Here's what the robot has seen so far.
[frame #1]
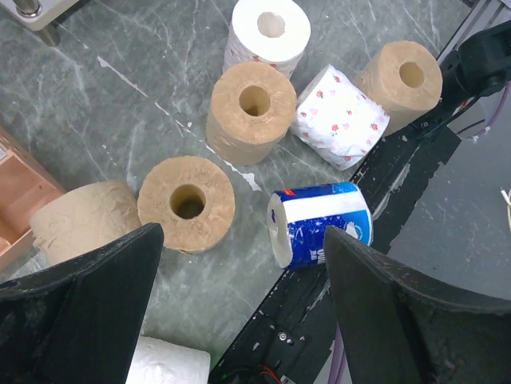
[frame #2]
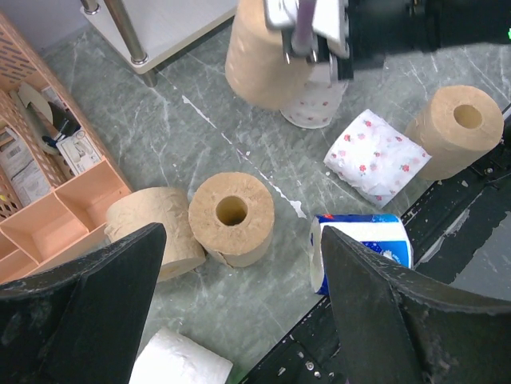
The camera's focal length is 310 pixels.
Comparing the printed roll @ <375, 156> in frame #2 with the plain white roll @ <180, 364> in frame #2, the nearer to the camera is the plain white roll.
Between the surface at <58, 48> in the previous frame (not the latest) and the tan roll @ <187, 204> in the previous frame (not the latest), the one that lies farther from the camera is the surface at <58, 48> in the previous frame (not the latest).
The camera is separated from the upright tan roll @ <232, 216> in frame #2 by 17 inches.
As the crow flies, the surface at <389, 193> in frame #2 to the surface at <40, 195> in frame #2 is 21 inches.
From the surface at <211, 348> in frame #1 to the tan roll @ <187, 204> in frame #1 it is 8 inches.
